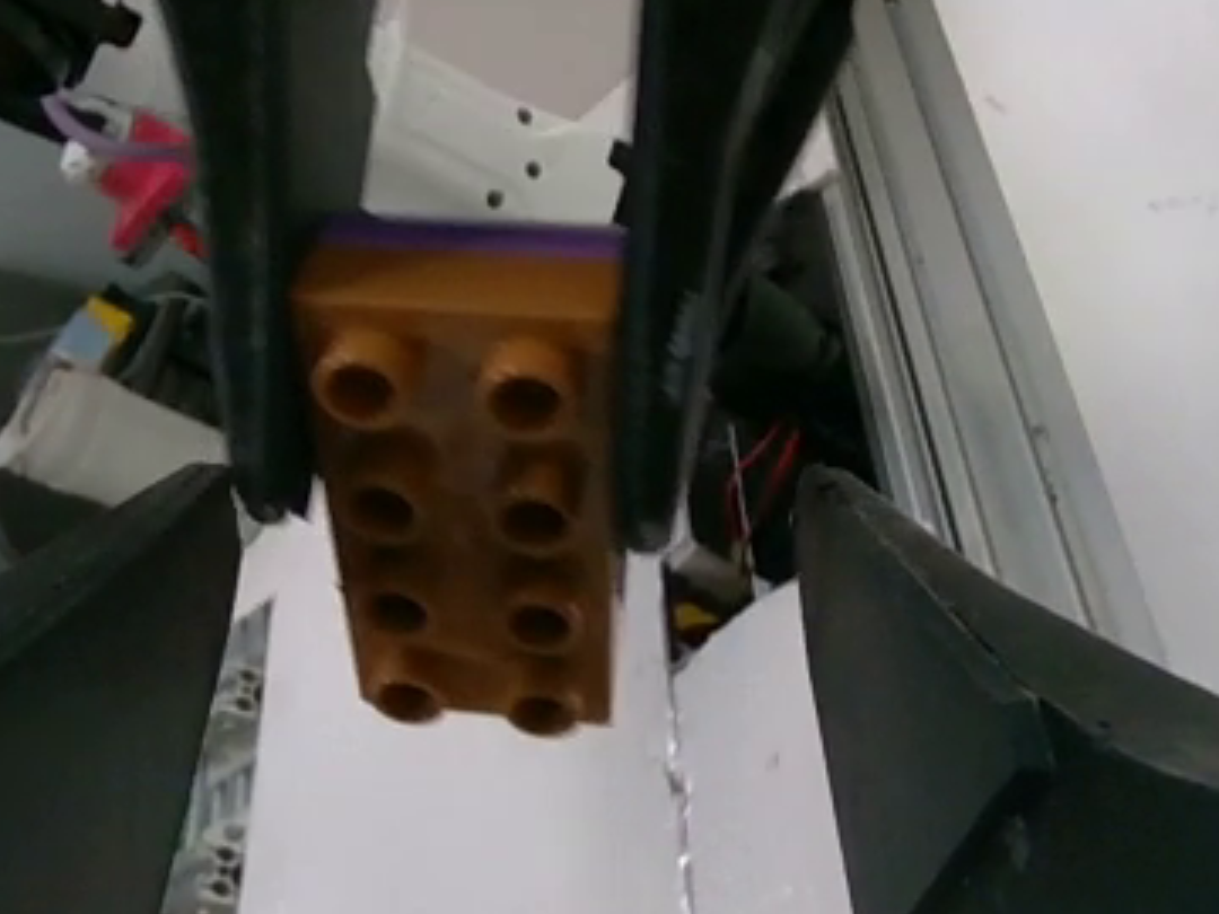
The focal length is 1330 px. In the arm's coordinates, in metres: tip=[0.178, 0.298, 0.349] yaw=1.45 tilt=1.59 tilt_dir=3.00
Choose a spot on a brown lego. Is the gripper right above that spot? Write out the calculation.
Brown lego: at (455, 350)
Where the gripper would land: (512, 492)
Offset right in the picture ≈ 0.018 m, after correcting for the viewing angle (in raw pixels, the point is left of the landing spot)
Offset up in the picture ≈ -0.005 m, after correcting for the viewing angle (in raw pixels, the point is above the landing spot)
Picture right, in the arm's axes = (cos(yaw), sin(yaw)) = (cos(1.45), sin(1.45)) = (0.121, 0.993)
Picture up, in the arm's axes = (-sin(yaw), cos(yaw)) = (-0.993, 0.121)
Move = offset right × picture right + offset up × picture up = 0.018 × (0.121, 0.993) + (-0.005) × (-0.993, 0.121) = (0.007, 0.017) m
Target = tip + move = (0.178, 0.298) + (0.007, 0.017) = (0.185, 0.315) m
Distance to move = √(0.007² + 0.017²) = 0.018 m
Lined up (within 0.02 m)? 0.018 < 0.02, so yes
